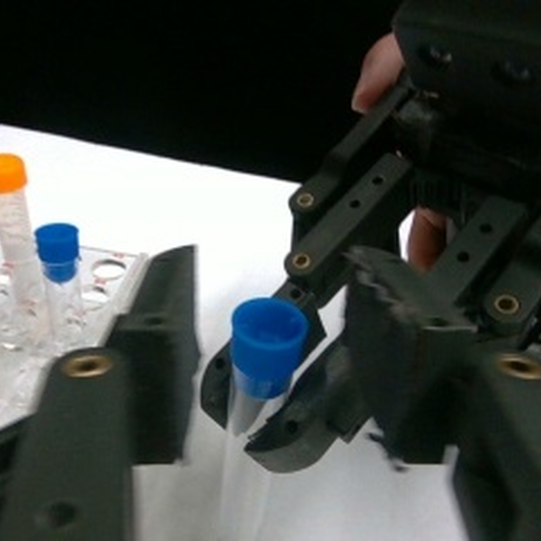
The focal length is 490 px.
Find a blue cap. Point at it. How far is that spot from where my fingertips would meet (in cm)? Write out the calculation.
Where the fingertips would meet: at (269, 303), depth: about 11.4 cm
Blue cap: at (269, 321), depth: about 10.9 cm
Forward = object depth - fingertip depth = 10.9 - 11.4 = -0.5 cm
Right of the fingertips: about 0.0 cm
Down from the fingertips: about 0.4 cm
Distance = sqrt(forward^2 + right^2 + down^2) = sqrt((-0.5)^2 + 0.0^2 + 0.4^2) = 0.6 cm
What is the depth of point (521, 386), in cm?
6.2
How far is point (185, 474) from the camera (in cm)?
23.8
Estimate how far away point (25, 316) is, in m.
0.22
